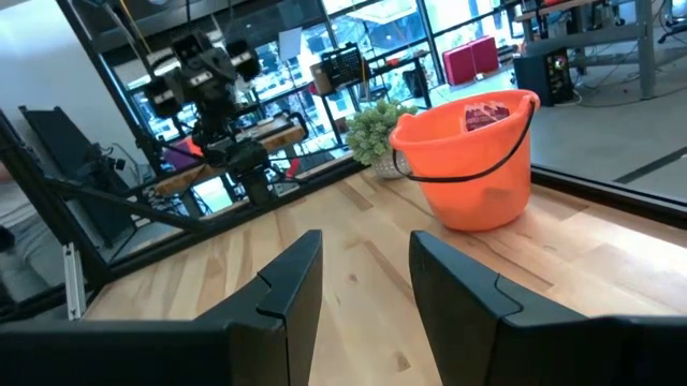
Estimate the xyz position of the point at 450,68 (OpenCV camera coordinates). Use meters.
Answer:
(1.251, -1.406, 4.006)

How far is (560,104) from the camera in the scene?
10.356 ft

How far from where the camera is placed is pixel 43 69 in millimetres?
3041

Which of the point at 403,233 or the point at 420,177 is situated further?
the point at 403,233

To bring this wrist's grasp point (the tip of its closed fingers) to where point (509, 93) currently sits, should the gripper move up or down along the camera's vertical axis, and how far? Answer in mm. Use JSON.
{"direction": "up", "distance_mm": 136}

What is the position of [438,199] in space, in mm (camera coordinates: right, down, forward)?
(113, 11, 406)

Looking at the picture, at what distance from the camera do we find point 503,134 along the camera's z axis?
1.091 feet

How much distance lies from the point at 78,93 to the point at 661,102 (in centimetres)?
472.4

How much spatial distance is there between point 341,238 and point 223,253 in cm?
23.8

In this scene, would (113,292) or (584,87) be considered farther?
(584,87)

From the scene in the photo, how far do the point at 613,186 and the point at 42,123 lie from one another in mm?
3981

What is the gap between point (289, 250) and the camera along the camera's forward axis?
89 mm

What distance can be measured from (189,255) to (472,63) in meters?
4.12

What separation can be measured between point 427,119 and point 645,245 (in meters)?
0.27

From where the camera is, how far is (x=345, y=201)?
641 mm

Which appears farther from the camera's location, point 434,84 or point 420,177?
point 434,84

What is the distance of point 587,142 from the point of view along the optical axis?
2337mm

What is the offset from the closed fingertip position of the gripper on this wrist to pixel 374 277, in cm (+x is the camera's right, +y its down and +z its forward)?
(2.7, 8.3, 29.8)

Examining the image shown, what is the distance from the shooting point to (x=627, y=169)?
1881 mm

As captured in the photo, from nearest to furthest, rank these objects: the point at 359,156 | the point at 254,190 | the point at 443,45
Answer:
the point at 359,156 → the point at 254,190 → the point at 443,45

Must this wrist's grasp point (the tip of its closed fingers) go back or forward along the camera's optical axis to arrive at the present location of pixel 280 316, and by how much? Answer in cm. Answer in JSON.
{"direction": "back", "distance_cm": 4.9}

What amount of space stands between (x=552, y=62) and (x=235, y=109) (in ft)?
11.48

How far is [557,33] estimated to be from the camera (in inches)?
131.13

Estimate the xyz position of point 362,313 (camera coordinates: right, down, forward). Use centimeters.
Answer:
(2.1, 12.7, 35.9)

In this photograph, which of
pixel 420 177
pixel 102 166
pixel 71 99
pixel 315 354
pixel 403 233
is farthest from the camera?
pixel 71 99

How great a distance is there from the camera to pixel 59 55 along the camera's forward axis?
3.05m

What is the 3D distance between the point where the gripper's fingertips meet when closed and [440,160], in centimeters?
27.0
